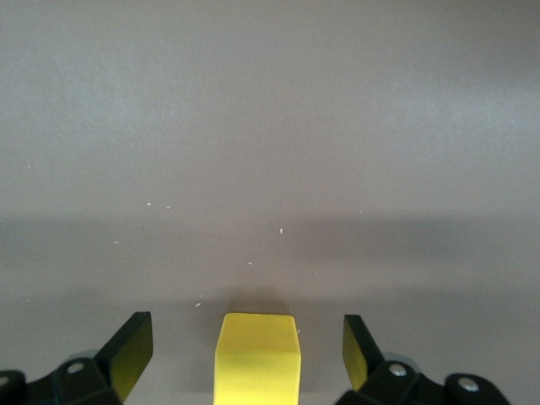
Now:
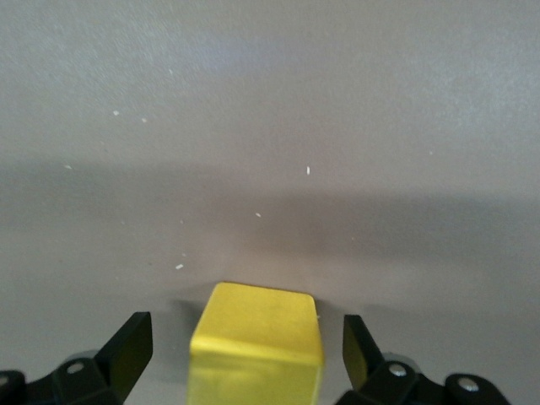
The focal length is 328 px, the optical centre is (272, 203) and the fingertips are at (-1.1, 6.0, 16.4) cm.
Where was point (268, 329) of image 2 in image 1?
[263, 341]
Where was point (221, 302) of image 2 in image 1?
[230, 326]
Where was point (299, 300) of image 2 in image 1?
[283, 320]
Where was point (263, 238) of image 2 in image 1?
[255, 278]
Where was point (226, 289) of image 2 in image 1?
[233, 317]
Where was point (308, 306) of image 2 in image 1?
[290, 324]
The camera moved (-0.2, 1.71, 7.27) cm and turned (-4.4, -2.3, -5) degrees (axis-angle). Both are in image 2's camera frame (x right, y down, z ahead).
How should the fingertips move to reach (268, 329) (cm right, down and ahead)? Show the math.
Match in image 1: (263, 341)
Lens distortion: small
Without the rotation = (263, 341) rotated by (4.4, 2.3, 5) degrees = (266, 311)
Parallax in y = 311 − 329 = -18 px
Pixels from centre = 311 − 203 = 108 px
Depth = (focal length × move down − pixels from centre × move ahead) ÷ parallax = (328 × 1.71 − 108 × 7.27) ÷ (-18) = (560.88 − 785.16) ÷ (-18) = -224.28 ÷ (-18) = 12.5 cm
Right of the camera = (x − centre x) × depth ÷ focal length = (268 − 272) × 12.5 ÷ 328 = -0.2 cm
Down from the camera = (y − centre y) × depth ÷ focal length = (329 − 203) × 12.5 ÷ 328 = 4.8 cm
Offset = (right, down, depth) − fingertips = (-0.2, 4.8, 12.5) − (-1.1, 6.0, 16.4) = (0.9, -1.2, -3.9) cm
Is that point where the fingertips would close? maybe
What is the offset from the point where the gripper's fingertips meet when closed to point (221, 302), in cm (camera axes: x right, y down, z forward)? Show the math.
Match in image 1: (230, 326)
Lens distortion: small
Without the rotation = (230, 326) rotated by (4.4, 2.3, 5) degrees = (235, 294)
Parallax in x = 235 − 221 = 14 px
Pixels from centre = 235 − 272 = -37 px
Depth = (focal length × move right − pixels from centre × move ahead) ÷ parallax = (328 × (-0.2) − (-37) × 7.27) ÷ 14 = (-65.6 − (-268.99)) ÷ 14 = 203.39 ÷ 14 = 14.5 cm
Right of the camera = (x − centre x) × depth ÷ focal length = (221 − 272) × 14.5 ÷ 328 = -2.3 cm
Down from the camera = (y − centre y) × depth ÷ focal length = (302 − 203) × 14.5 ÷ 328 = 4.4 cm
Offset = (right, down, depth) − fingertips = (-2.3, 4.4, 14.5) − (-1.1, 6.0, 16.4) = (-1.2, -1.6, -1.9) cm
Is that point where the fingertips would close? no
